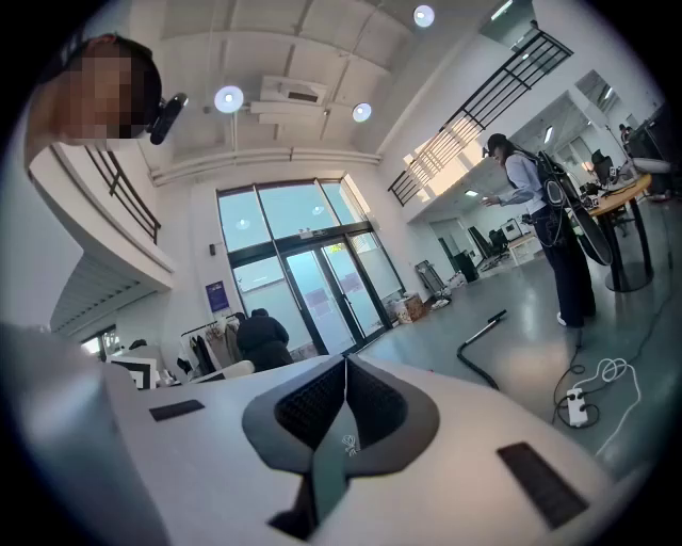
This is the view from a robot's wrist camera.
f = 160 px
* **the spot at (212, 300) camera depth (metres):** 2.3
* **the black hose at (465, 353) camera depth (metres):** 1.3
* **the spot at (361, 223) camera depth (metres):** 4.2
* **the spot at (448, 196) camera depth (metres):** 3.5
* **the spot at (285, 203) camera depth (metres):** 3.7
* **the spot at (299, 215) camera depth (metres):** 3.7
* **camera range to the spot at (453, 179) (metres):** 3.0
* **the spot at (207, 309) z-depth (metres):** 2.2
